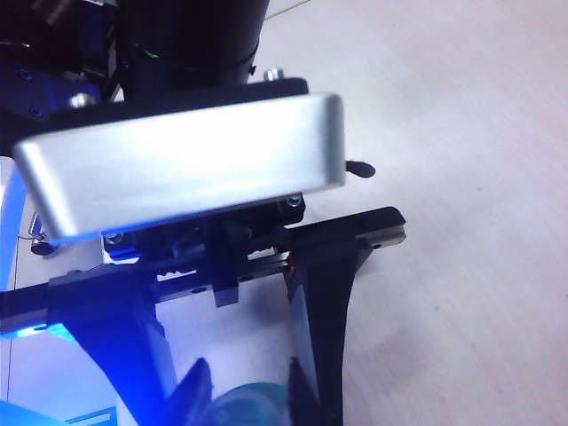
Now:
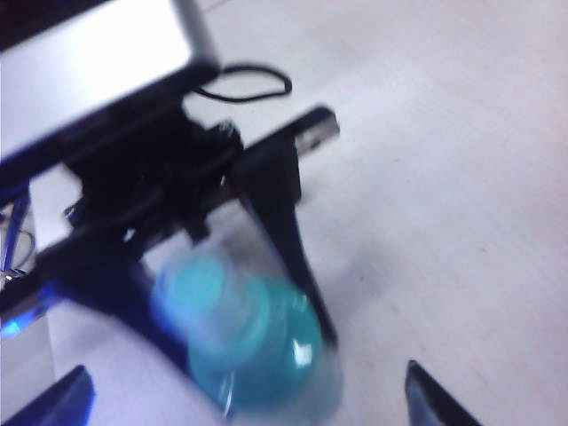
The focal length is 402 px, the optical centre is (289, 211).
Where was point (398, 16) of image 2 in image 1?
[472, 18]
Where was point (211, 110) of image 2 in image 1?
hidden
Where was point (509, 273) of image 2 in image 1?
out of view
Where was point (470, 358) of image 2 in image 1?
[534, 382]
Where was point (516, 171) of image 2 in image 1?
out of view
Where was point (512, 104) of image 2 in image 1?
out of view
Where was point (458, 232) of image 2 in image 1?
[528, 252]
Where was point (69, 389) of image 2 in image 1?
on the gripper
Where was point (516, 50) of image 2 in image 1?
out of view
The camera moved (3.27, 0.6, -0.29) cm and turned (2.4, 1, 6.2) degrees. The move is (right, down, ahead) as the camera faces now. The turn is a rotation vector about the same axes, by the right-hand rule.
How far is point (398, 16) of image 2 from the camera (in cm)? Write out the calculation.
Same point in image 1: (472, 18)
Lens distortion: small
Without the rotation = (472, 18) rotated by (-2.4, -1, -6.2) degrees = (440, 22)
Disparity in x = 440 - 398 = 42 px
Pixels from centre = 440 - 289 = 151 px
Depth = (focal length · move right - pixels from centre · move ahead) / disparity = (402 · 3.27 - 151 · (-0.29)) / 42 = (1314.54 - (-43.79)) / 42 = 1358.33 / 42 = 32.3 cm
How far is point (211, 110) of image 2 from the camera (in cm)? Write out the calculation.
Same point in image 1: hidden, so can't triangulate
Depth by eye ≈ 32.7 cm
